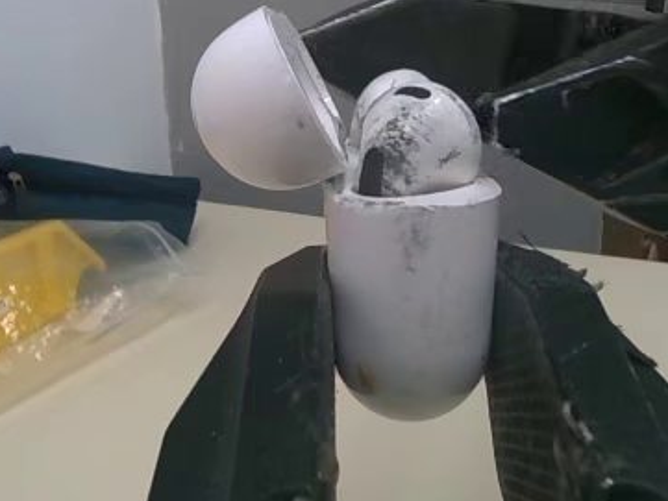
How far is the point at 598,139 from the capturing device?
0.090m

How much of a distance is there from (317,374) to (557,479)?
0.077ft

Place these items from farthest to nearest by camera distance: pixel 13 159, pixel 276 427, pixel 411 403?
pixel 13 159, pixel 411 403, pixel 276 427

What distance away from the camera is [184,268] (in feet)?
1.855

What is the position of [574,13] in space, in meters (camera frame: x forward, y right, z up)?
(0.130, 0.044, 0.044)

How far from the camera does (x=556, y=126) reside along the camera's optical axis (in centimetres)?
9.0

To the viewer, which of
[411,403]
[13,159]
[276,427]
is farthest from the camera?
[13,159]

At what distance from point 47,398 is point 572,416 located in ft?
1.492

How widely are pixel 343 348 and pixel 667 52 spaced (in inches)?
2.13

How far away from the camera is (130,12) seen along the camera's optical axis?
844mm

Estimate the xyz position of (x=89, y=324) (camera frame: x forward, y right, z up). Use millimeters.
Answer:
(506, -168, -51)

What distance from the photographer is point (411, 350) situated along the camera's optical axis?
0.267 feet

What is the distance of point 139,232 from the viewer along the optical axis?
0.580m

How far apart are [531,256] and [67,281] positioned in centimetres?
48.6

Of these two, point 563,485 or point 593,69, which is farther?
point 593,69

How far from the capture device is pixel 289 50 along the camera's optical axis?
8.2 cm

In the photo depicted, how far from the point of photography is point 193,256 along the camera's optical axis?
27.90 inches

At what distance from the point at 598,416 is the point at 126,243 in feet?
1.766

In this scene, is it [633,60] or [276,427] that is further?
[633,60]

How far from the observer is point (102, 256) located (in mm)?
564

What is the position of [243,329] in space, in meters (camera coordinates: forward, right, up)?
(0.077, -0.009, -0.008)

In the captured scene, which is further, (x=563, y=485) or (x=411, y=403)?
(x=411, y=403)

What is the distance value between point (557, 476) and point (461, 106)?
0.131ft
